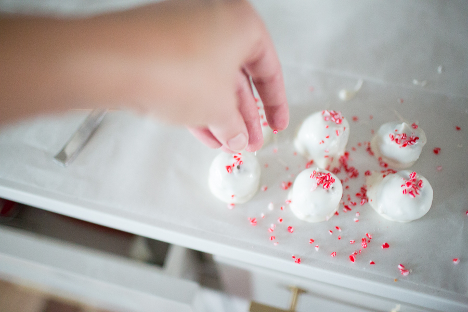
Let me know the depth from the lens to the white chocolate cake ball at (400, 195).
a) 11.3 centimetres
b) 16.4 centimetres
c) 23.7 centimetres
c
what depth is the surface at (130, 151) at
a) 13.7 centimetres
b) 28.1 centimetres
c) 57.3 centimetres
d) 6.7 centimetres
b
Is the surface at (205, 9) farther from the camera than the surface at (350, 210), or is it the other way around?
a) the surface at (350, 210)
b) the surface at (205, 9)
a
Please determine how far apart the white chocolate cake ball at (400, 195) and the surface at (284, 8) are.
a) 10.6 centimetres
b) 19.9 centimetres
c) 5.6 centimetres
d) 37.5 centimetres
b
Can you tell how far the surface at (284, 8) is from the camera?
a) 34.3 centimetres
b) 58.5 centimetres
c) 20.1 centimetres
a
